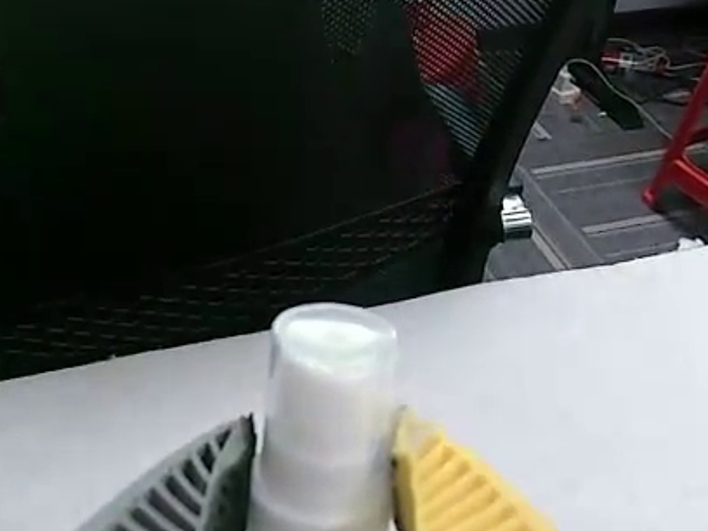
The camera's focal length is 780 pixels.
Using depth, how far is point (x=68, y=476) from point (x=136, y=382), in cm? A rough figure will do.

6 centimeters

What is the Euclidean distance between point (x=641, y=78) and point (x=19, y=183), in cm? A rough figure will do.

189 centimeters

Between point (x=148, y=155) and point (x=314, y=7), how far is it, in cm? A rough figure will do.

15 centimeters

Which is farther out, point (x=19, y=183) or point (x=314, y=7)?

point (x=19, y=183)

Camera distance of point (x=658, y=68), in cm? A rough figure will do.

211 centimeters

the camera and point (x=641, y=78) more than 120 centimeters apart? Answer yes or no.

yes

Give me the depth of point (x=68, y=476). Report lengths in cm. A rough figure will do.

35 centimeters

